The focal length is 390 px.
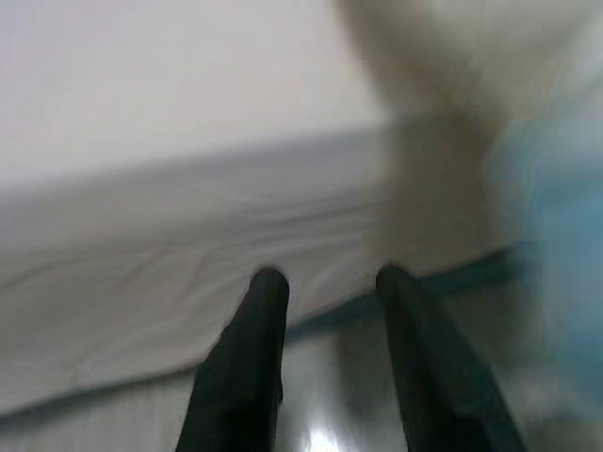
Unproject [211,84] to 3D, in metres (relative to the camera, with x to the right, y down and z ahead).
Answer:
(-0.058, -0.090, 0.244)

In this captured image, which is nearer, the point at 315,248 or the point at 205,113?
the point at 205,113

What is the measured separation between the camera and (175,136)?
0.22 meters

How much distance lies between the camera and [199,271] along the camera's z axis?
28.6 centimetres

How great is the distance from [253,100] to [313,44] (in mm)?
65

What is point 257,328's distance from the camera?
76mm

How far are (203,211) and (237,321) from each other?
6.89 inches

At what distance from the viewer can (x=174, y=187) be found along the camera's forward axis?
0.23 metres

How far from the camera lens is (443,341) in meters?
0.07

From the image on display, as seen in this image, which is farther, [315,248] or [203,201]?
[315,248]

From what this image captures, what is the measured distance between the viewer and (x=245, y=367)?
0.07 meters

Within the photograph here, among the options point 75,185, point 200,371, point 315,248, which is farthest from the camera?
point 315,248

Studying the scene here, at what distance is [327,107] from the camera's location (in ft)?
0.77

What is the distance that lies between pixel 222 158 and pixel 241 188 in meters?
0.02

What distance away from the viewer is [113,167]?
0.21 m

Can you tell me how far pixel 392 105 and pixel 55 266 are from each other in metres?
0.23

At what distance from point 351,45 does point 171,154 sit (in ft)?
0.47

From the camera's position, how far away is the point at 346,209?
0.891 ft

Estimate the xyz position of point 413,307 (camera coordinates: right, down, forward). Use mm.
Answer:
(23, 17, 79)

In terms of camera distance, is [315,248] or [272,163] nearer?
[272,163]

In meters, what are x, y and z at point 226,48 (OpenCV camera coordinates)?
(-0.052, -0.121, 0.261)

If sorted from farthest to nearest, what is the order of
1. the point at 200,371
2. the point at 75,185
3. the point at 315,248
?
the point at 315,248, the point at 75,185, the point at 200,371

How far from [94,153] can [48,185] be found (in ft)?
0.10
